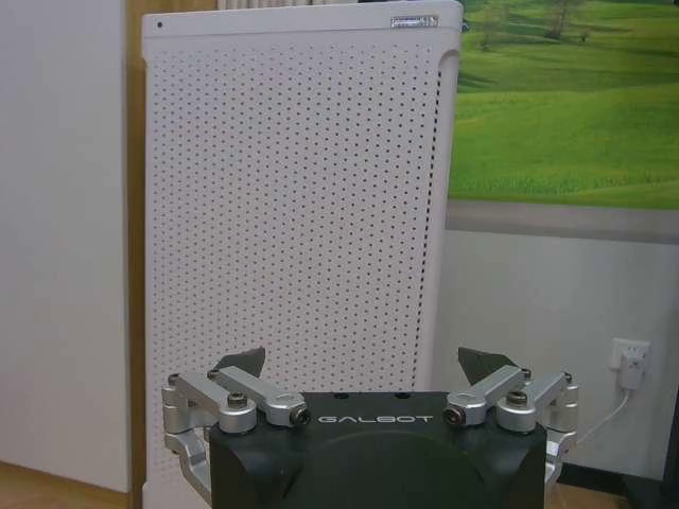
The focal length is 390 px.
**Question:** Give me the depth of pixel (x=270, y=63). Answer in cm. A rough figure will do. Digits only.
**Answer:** 57

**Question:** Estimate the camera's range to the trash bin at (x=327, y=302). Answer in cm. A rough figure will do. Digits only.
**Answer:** not in frame

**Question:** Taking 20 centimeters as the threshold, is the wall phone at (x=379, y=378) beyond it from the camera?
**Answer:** not in view

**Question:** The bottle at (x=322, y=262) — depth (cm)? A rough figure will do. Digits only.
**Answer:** not visible

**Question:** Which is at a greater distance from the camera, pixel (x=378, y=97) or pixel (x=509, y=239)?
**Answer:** pixel (x=509, y=239)

